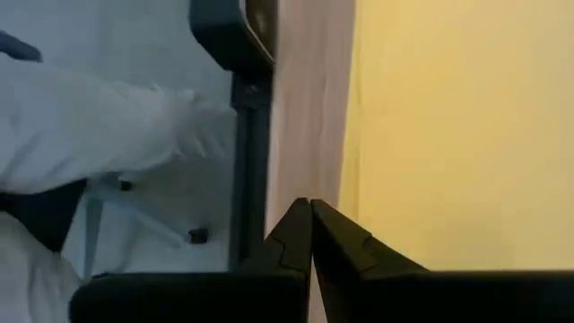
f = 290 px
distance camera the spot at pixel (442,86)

Looks like 15 centimetres.

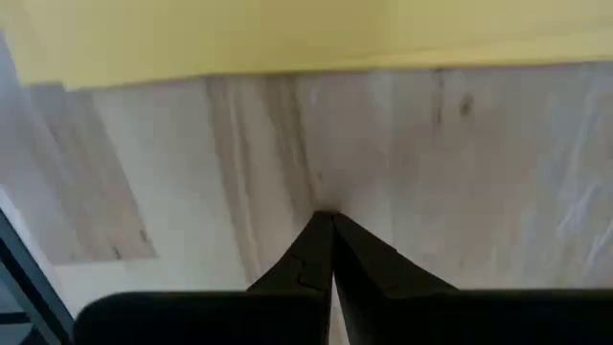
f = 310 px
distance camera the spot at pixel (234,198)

Looks like 10 centimetres.

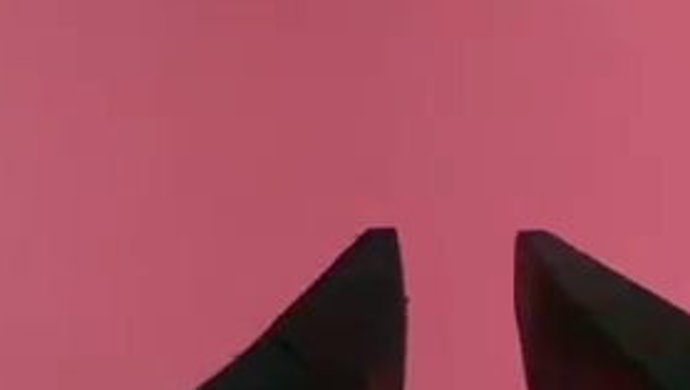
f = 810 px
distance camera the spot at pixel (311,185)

Looks like 18 centimetres.

